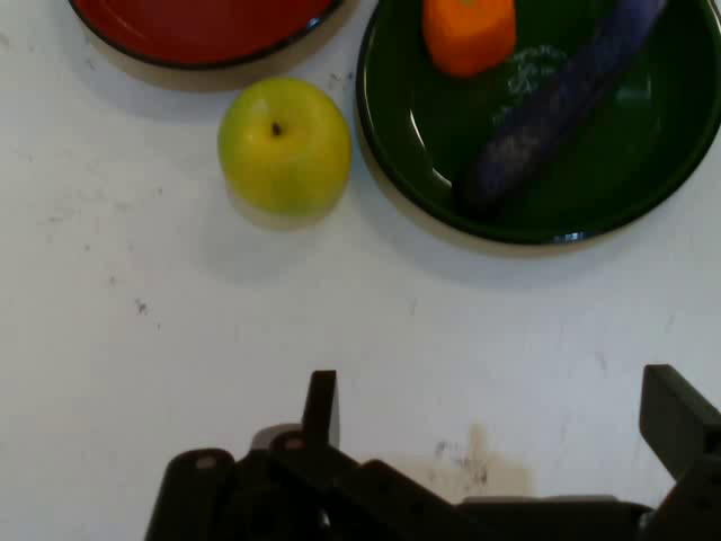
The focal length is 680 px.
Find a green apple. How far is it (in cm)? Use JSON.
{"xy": [284, 138], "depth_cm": 40.4}
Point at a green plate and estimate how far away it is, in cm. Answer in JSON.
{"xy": [426, 121], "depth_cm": 45.5}
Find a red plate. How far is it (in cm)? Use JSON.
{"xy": [188, 34], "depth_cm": 49.8}
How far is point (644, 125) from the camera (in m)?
0.433
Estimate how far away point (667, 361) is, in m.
0.407
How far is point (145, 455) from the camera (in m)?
0.444
